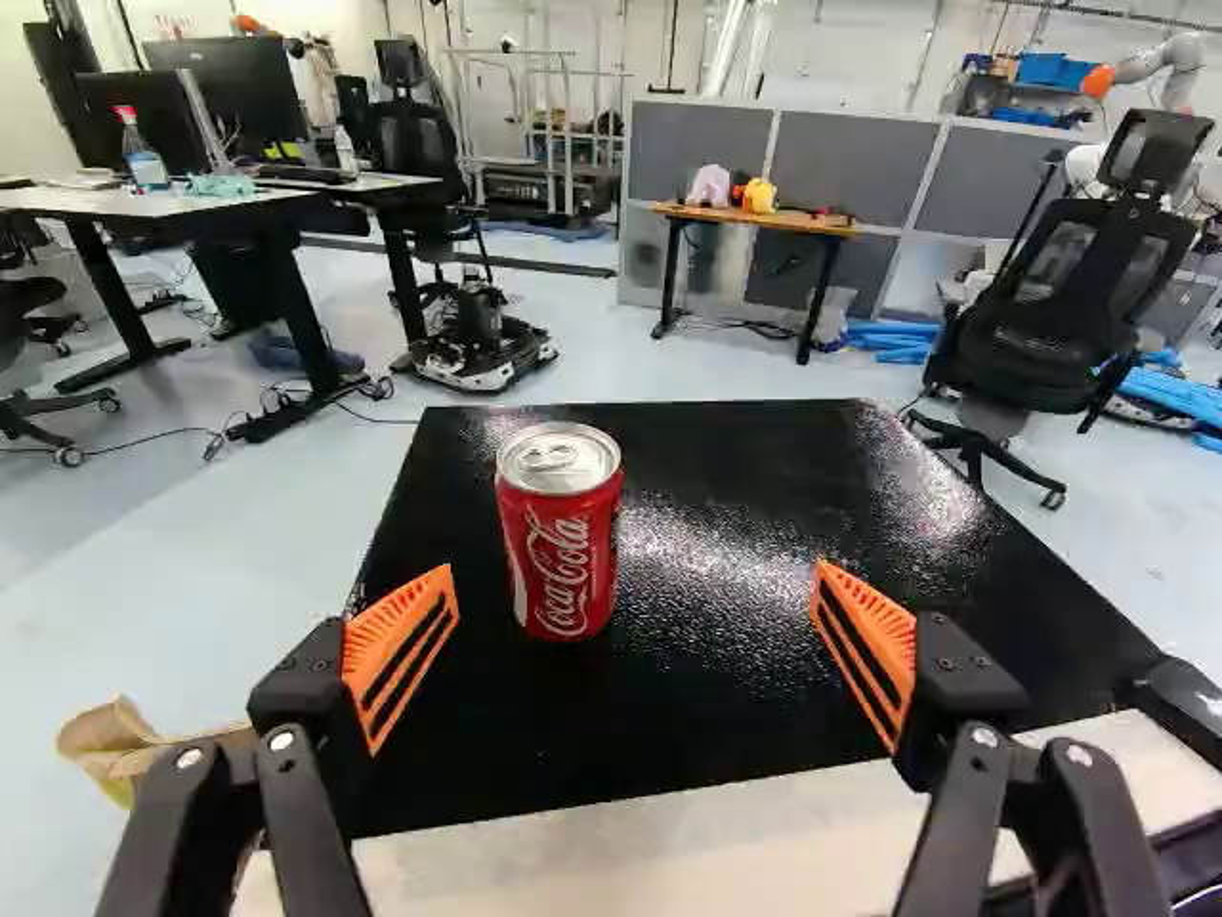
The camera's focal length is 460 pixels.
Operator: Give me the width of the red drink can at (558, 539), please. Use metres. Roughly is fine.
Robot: 0.05 m.
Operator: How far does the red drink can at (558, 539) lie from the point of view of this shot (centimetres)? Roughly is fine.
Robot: 21 cm.
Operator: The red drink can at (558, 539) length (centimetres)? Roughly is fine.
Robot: 12 cm.
